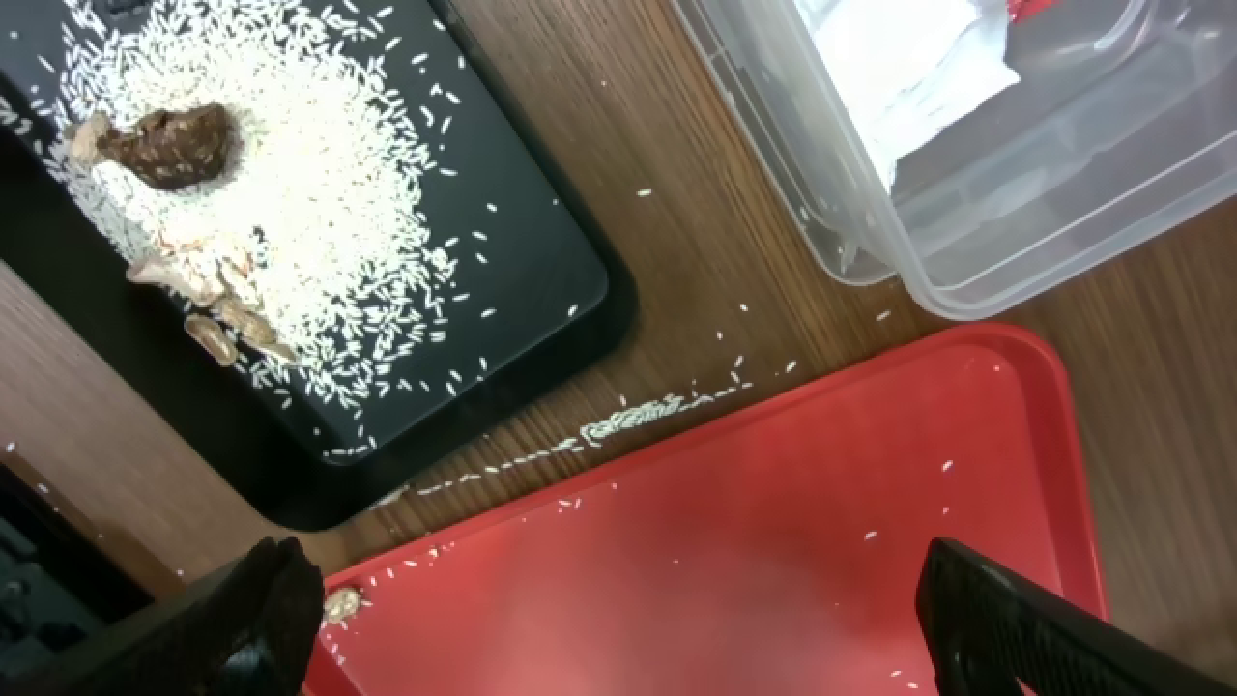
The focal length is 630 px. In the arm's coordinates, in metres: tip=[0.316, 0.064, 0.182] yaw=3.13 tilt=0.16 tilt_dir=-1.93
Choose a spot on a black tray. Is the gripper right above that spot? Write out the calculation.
Black tray: pixel (561, 269)
Going straight down, the gripper lands at: (595, 295)
Error right in the picture ≈ -0.014 m
Error up in the picture ≈ 0.012 m
Picture right, in the arm's axes = (cos(yaw), sin(yaw)) = (cos(3.13), sin(3.13)) = (-1.000, 0.012)
Picture up, in the arm's axes = (-sin(yaw), cos(yaw)) = (-0.012, -1.000)
Move = error right * picture right + error up * picture up = -0.014 * (-1.000, 0.012) + 0.012 * (-0.012, -1.000) = (0.014, -0.012) m
Goal = tip + move = (0.316, 0.064) + (0.014, -0.012) = (0.330, 0.052) m
Length of the move = sqrt(0.014^2 + (-0.012)^2) = 0.018 m
Lined up (within 0.02 m)? 0.018 < 0.02, so yes
